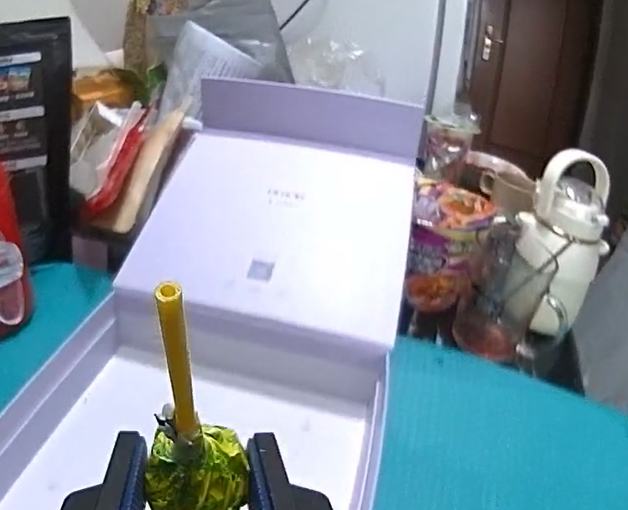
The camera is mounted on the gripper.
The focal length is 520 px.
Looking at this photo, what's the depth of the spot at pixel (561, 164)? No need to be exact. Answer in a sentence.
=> The spot at pixel (561, 164) lies at roughly 48 cm from the camera.
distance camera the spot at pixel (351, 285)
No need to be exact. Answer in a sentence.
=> The depth of the spot at pixel (351, 285) is 40 cm.
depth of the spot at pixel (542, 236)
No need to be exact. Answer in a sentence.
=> The photo places the spot at pixel (542, 236) at a depth of 50 cm.
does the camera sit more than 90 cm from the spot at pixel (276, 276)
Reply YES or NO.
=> NO
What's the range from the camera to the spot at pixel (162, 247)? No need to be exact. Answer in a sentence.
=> The z-distance from the camera to the spot at pixel (162, 247) is 41 cm.
